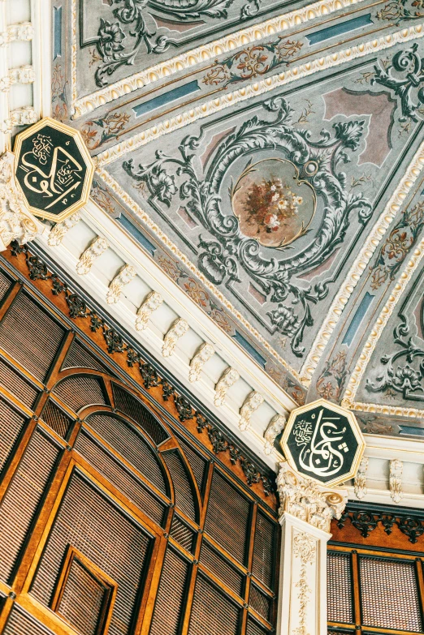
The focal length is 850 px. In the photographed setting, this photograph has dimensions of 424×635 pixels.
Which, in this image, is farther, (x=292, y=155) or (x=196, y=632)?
(x=292, y=155)

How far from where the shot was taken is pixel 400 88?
973 cm

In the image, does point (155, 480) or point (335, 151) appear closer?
point (155, 480)

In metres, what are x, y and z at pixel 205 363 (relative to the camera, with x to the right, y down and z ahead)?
(-0.07, 0.51, 9.36)

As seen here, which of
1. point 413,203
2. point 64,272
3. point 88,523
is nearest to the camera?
point 88,523

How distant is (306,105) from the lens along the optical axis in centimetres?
963

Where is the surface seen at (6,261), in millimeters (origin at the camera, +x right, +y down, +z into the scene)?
(-1912, -520, 7906)

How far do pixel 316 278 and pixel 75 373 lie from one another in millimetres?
3574

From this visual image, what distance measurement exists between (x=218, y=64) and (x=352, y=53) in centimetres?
153

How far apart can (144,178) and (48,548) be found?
4307mm

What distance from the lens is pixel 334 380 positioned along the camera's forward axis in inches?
406

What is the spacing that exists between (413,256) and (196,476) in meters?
3.91

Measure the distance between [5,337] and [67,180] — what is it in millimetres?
2030

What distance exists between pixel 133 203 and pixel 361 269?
2.92 m

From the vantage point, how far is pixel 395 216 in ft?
33.3

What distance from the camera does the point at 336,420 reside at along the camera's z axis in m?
9.94

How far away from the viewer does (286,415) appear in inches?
386

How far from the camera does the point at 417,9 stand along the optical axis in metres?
9.22

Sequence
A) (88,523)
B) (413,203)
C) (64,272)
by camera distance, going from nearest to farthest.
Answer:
(88,523) → (64,272) → (413,203)

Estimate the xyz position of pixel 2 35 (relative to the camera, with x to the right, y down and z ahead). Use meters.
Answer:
(-1.85, -2.50, 7.52)

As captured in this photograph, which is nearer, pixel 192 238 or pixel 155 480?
pixel 155 480

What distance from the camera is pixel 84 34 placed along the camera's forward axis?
8.49 m

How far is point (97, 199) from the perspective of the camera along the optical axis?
8.95 metres
